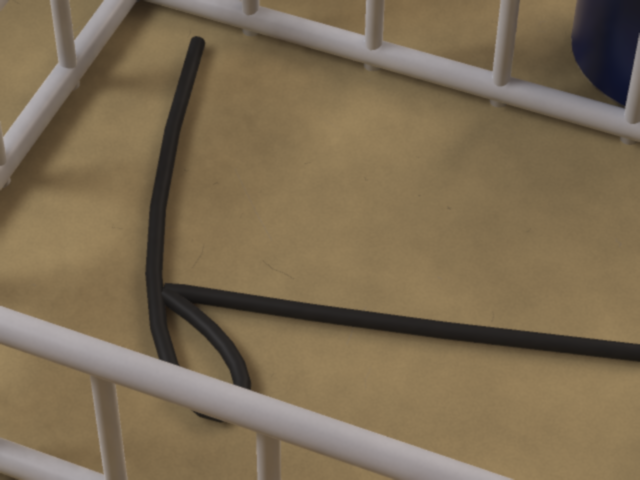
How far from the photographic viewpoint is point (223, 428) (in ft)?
1.762

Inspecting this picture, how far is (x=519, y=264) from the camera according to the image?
0.581m

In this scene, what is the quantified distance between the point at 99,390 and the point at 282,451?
0.081m

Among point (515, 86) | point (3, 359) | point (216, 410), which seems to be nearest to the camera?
point (216, 410)

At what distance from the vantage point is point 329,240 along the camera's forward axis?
0.586m

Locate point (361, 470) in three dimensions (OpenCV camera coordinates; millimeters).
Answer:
(12, 67, 528)

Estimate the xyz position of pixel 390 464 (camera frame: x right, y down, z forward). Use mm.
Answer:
(17, 55, 441)

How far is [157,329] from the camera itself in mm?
555

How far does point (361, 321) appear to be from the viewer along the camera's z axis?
22.00 inches

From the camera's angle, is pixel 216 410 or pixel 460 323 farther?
pixel 460 323

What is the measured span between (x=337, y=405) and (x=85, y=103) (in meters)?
0.155

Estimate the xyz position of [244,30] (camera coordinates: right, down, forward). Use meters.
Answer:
(-0.027, -0.075, 0.650)

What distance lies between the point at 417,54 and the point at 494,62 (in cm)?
2.9

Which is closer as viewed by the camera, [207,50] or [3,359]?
[3,359]

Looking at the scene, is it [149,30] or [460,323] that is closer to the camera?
[460,323]

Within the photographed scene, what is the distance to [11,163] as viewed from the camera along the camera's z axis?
1.956 feet

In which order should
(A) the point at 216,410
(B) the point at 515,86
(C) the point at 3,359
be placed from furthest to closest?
(B) the point at 515,86, (C) the point at 3,359, (A) the point at 216,410

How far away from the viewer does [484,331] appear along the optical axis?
0.555 meters

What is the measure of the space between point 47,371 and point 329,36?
165 millimetres

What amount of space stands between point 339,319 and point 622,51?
0.138 m

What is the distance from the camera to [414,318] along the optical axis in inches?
22.00

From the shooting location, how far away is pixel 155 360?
460 mm

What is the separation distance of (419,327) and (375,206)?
2.21 inches
